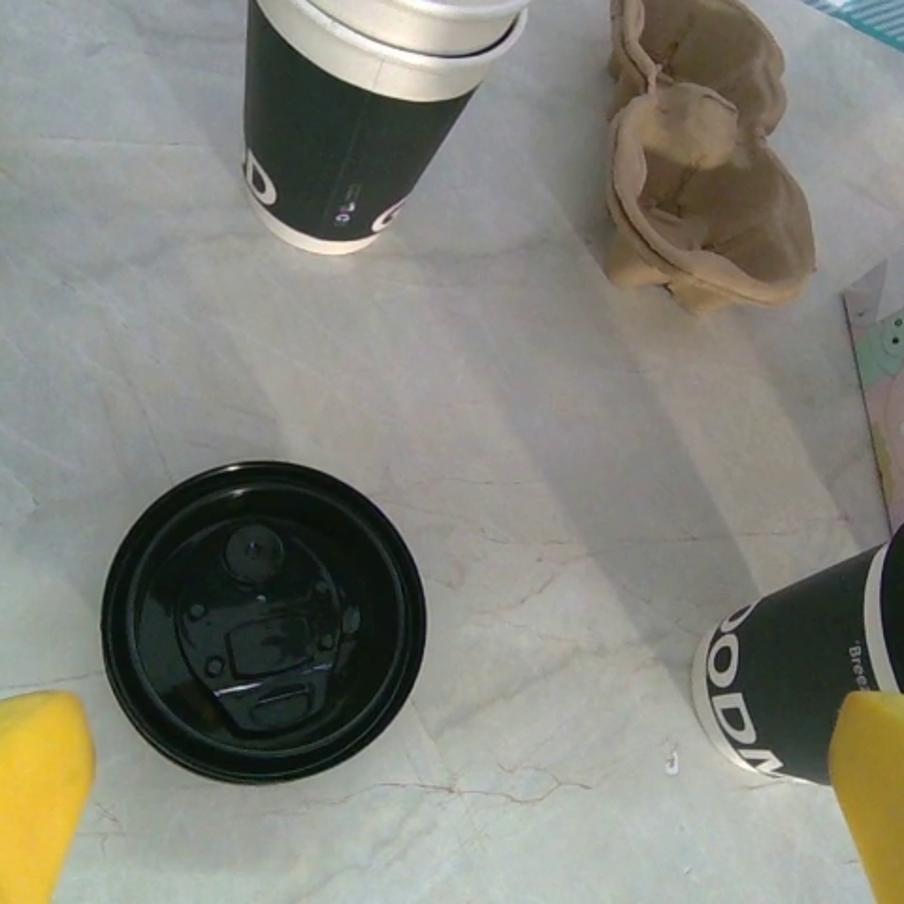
**Question:** Which way, left or right, should the brown pulp cup carrier be dragged across the image to reach the loose black lid?
**Answer:** Left.

**Question:** Would carrying the brown pulp cup carrier to the loose black lid move it farther from the camera or closer to the camera?
**Answer:** Closer.

**Question:** On the screen, which way vertically is the brown pulp cup carrier from the loose black lid? Up or down?
**Answer:** Up.

